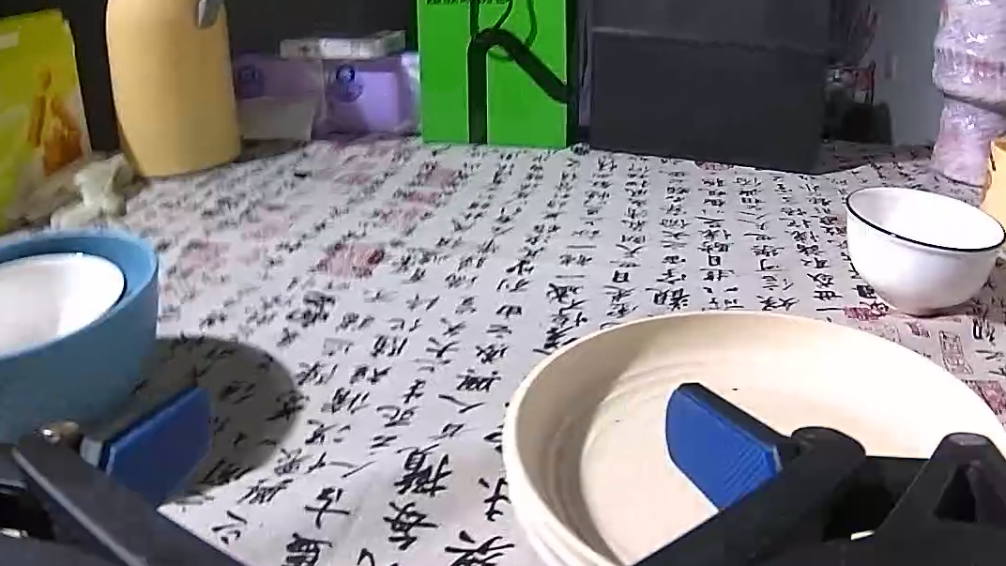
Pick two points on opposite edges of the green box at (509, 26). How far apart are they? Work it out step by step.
Physical size ≈ 17.8 cm
Endpoints: (418, 29), (572, 24)
Apparent size = √((572 - 418)² + (29 - 24)²) = 154 px
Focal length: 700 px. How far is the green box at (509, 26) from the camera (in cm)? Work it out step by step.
Distance = focal length × physical size / apparent size = 700 × 17.8 / 154 = 80.9 cm
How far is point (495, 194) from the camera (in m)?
0.637
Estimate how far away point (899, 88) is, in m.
1.723
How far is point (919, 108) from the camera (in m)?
1.564
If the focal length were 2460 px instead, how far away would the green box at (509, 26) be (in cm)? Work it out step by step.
Distance = focal length × physical size / apparent size = 2460 × 17.8 / 154 = 284.3 cm
